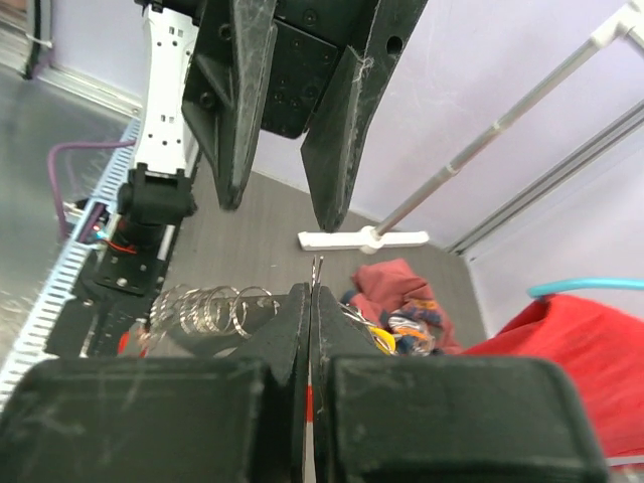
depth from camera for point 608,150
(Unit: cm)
80.4 cm.
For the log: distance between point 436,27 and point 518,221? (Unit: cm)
51.2 cm.
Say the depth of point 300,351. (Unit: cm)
8.5 cm.
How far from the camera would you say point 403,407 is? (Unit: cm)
3.2 cm.
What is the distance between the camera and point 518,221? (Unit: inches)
37.4 in.
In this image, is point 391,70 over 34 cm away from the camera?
No.
